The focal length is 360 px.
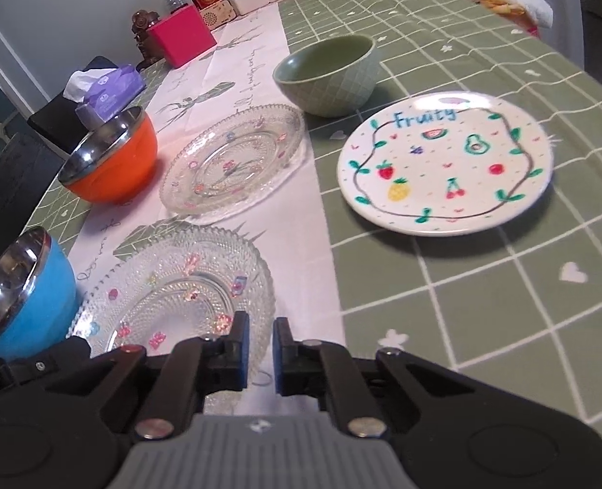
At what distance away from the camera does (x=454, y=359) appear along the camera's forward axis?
14.8cm

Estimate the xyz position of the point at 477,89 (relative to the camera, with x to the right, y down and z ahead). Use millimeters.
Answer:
(155, -130, 266)

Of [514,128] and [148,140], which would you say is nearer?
[514,128]

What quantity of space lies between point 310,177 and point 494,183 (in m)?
0.135

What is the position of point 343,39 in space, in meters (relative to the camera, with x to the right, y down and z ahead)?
(0.046, -0.198, 0.312)

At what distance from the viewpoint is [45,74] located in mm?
1028

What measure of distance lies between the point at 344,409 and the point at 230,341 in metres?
0.048

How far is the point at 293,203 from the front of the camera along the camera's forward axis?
0.259 metres

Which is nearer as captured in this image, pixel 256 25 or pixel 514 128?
pixel 514 128

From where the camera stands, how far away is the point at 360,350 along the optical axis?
17.0 centimetres

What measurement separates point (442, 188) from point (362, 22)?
404 mm

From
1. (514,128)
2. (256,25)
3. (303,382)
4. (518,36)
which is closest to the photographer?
(303,382)

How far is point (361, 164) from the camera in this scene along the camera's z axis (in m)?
0.245

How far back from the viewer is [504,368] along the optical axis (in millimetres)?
135

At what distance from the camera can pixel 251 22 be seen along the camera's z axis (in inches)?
30.71

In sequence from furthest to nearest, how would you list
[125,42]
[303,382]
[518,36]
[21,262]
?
[125,42], [518,36], [21,262], [303,382]

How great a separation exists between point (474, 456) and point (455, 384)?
25 millimetres

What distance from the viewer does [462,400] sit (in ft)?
0.209

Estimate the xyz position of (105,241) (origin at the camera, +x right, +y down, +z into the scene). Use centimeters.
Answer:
(-20.1, -0.3, 33.7)

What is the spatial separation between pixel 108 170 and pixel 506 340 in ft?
1.178

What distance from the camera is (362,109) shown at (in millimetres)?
310

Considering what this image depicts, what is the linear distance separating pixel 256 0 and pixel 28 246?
0.944 meters
